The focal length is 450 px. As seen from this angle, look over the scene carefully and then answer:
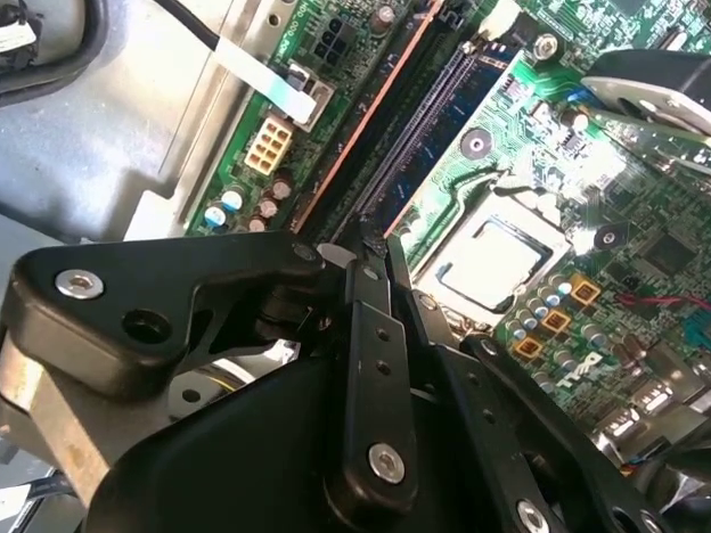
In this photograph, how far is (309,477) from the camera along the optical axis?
64mm

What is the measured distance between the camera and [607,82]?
128 mm

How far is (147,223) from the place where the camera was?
0.622ft

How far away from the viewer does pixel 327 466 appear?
0.212ft

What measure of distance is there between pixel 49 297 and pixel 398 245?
0.108 m

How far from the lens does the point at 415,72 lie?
0.501 feet

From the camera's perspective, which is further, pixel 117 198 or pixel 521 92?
pixel 117 198

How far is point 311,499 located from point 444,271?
0.473ft

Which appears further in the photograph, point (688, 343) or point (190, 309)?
point (688, 343)

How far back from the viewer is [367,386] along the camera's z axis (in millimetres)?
76

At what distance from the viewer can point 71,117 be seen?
17.9cm

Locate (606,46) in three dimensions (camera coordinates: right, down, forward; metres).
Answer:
(0.088, -0.078, 0.157)

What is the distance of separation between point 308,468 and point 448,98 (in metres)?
0.135

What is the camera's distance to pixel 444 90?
0.156 metres

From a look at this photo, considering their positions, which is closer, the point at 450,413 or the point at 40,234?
the point at 450,413

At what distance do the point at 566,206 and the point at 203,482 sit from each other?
0.579 feet

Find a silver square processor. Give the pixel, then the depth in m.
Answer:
(492,261), 0.193 m

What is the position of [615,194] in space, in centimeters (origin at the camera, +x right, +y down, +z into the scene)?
(10.7, -3.0, 18.5)
